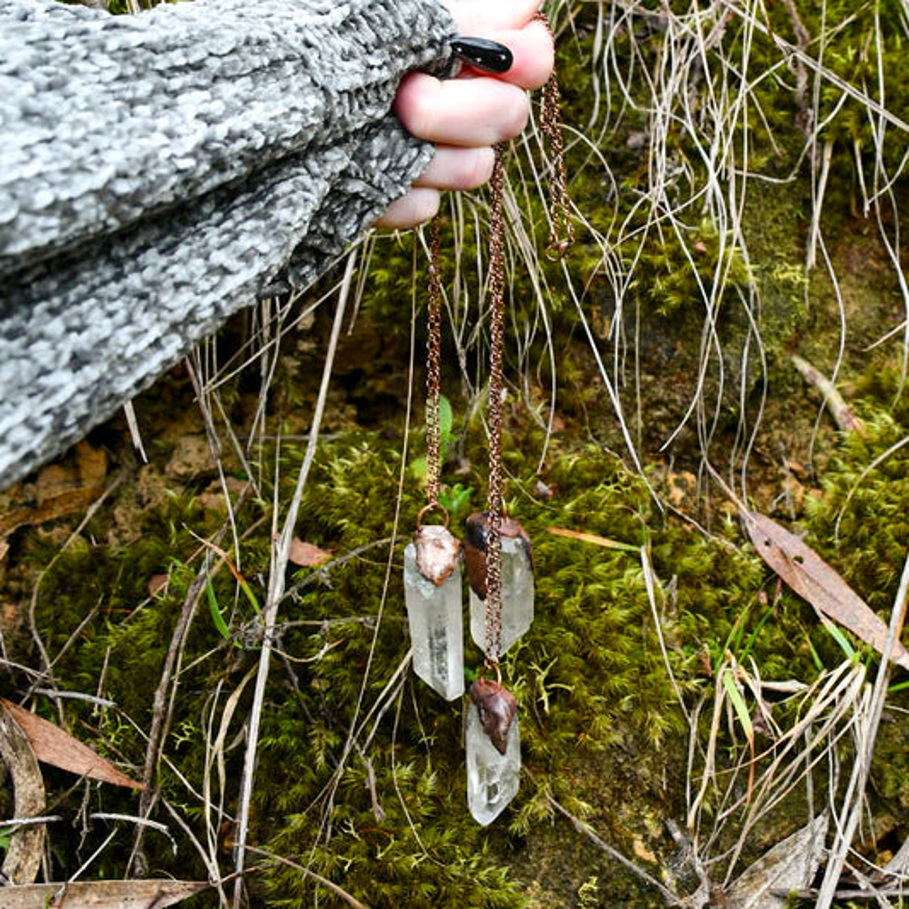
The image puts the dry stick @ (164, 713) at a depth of 56.1cm.
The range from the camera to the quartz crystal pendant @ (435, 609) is 52.0cm.
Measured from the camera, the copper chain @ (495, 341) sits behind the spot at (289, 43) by 8.2cm.
